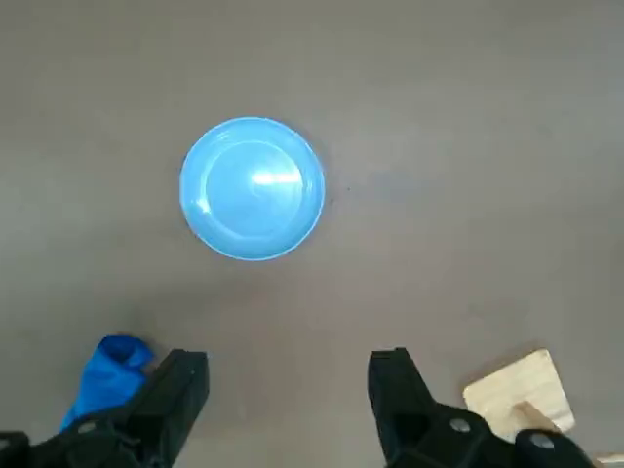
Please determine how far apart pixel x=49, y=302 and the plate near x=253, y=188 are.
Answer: 33.5cm
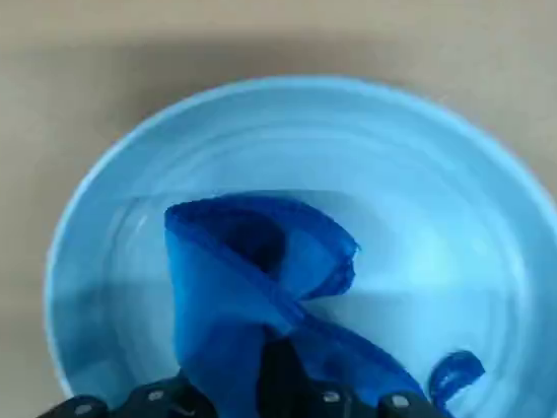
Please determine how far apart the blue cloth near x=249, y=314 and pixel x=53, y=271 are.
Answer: 7.8cm
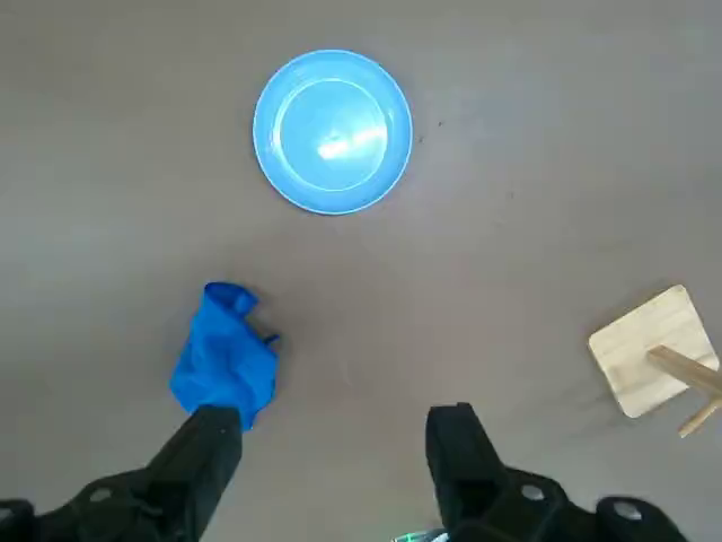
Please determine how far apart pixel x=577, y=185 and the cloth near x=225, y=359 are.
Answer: 53.2cm
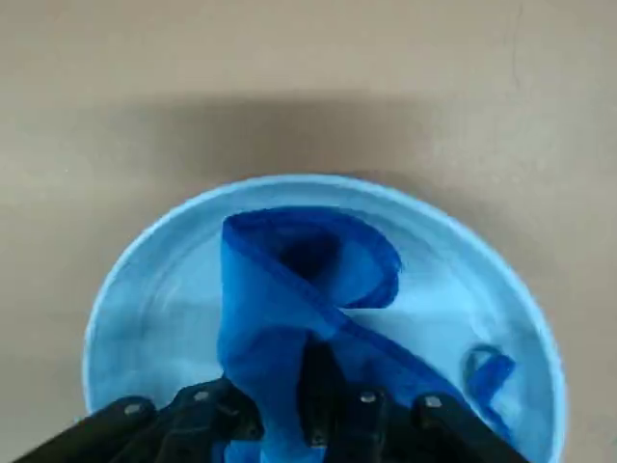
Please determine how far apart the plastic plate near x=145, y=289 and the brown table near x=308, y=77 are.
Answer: 11.3cm
